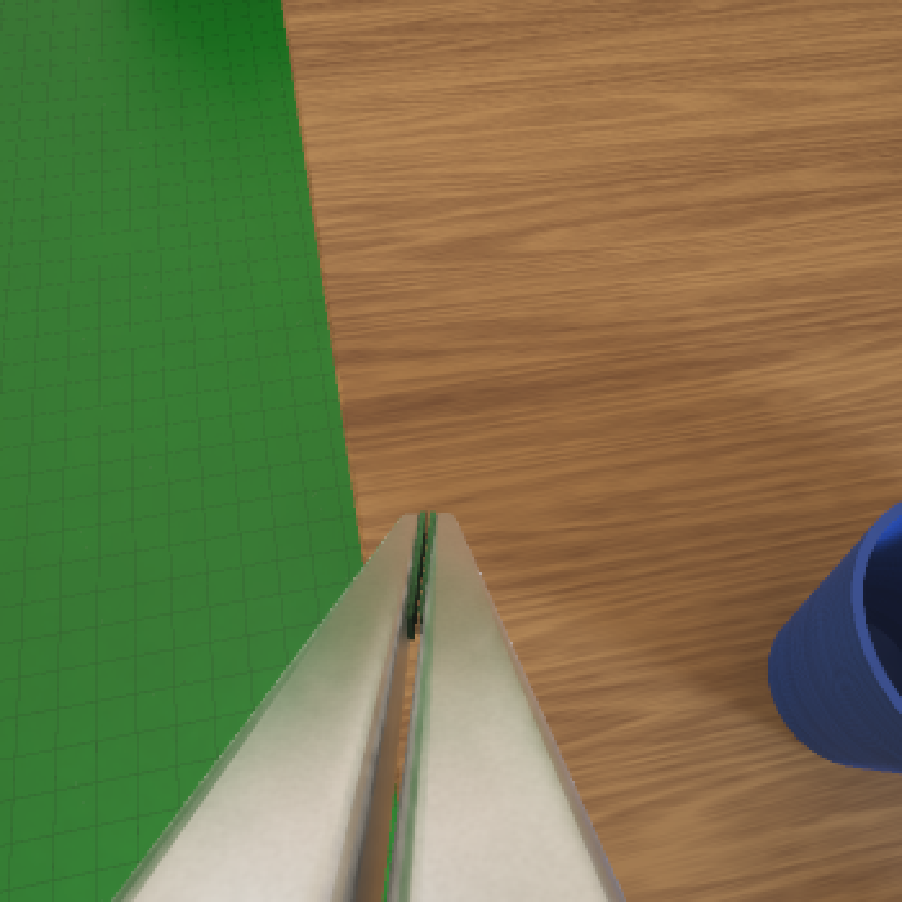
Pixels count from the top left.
<question>State whether the surface at (813, 686) appears left or right of the gripper.</question>
<answer>right</answer>
<question>Tell me whether the jaws would still fall short of the surface at (813, 686) once pushed 100 millimeters along their axis. (yes/no)</question>
<answer>No</answer>
